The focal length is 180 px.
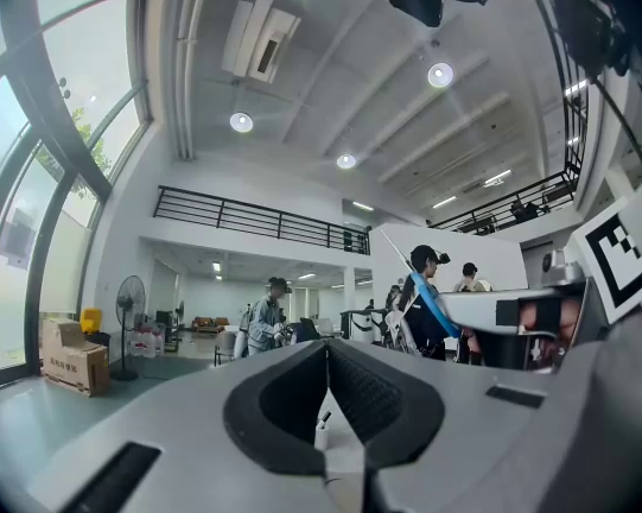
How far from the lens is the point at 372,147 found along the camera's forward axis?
4.936m

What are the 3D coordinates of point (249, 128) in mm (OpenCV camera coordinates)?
(-1638, -2914, 3384)

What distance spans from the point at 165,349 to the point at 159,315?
117.6 cm

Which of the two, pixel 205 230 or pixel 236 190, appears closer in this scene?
pixel 205 230

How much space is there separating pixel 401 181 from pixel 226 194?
6.261 metres

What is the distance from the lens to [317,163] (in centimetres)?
550.3

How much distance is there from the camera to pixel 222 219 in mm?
3929

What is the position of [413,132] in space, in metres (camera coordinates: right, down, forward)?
(2.841, -3.776, 4.408)

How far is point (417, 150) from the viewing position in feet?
16.267

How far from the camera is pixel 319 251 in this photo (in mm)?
4740

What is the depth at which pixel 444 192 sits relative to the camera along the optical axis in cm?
679.8

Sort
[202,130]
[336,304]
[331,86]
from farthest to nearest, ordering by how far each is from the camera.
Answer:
[336,304] > [202,130] > [331,86]

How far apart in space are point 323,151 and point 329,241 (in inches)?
117.04

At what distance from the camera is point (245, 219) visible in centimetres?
418.7

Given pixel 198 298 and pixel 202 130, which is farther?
pixel 198 298

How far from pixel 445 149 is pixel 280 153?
18.005 ft

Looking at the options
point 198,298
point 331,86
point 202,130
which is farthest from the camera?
point 198,298

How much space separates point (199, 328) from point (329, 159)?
310.40 inches

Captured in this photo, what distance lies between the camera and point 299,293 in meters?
8.336

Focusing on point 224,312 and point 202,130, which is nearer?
point 202,130

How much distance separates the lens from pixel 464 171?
541.2cm

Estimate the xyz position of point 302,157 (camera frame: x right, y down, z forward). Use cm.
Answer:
(-61.6, -320.0, 527.3)

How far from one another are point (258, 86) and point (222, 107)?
1122 millimetres
